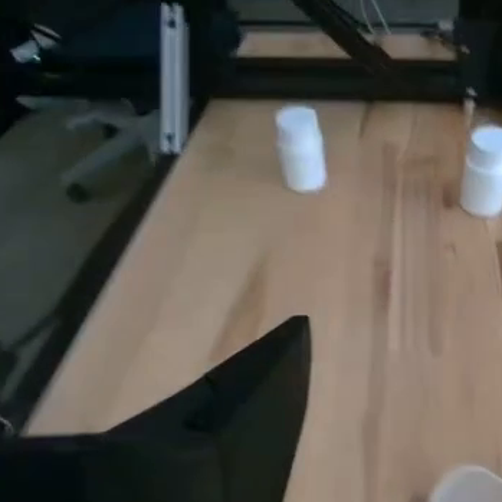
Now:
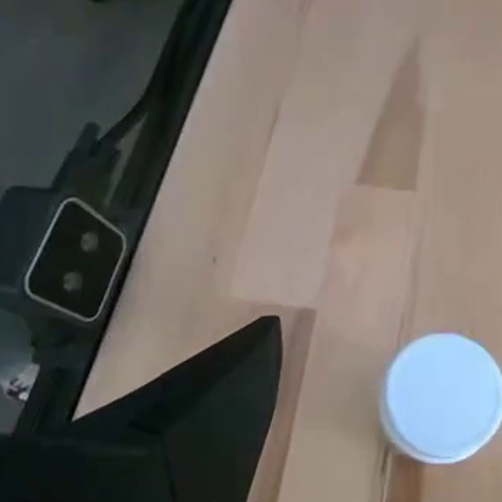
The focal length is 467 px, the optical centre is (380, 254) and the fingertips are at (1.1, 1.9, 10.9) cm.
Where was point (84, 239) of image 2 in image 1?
out of view
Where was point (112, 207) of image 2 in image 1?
[7, 400]
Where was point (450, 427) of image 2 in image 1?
out of view
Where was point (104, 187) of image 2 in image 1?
[1, 386]
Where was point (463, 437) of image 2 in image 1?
out of view
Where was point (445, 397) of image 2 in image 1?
out of view
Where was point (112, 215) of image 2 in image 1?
[3, 406]
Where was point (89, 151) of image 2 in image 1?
out of view
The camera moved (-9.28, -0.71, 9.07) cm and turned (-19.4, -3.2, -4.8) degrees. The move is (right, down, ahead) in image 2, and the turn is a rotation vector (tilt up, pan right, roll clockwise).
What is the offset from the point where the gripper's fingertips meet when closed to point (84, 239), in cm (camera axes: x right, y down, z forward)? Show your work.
Same point in image 1: out of view, so can't triangulate
Depth ≈ 19.1 cm
Right of the camera ≈ -12.3 cm
Down from the camera ≈ -0.6 cm
From the fingertips = (right, down, depth) - fingertips = (-12.3, -0.6, 19.1) - (1.1, 1.9, 10.9) = (-13.4, -2.5, 8.2) cm
Between the fingers? no
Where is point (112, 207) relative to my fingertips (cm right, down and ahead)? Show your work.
Same point in image 1: (7, 400)
Lens distortion: too large to triangulate
Depth ≈ 23.3 cm
Right of the camera = (x - centre x) · depth / focal length = (112 - 380) · 23.3 / 467 = -13.4 cm
Down from the camera = (y - centre y) · depth / focal length = (207 - 254) · 23.3 / 467 = -2.3 cm
From the fingertips = (right, down, depth) - fingertips = (-13.4, -2.3, 23.3) - (1.1, 1.9, 10.9) = (-14.5, -4.2, 12.4) cm
Between the fingers? no
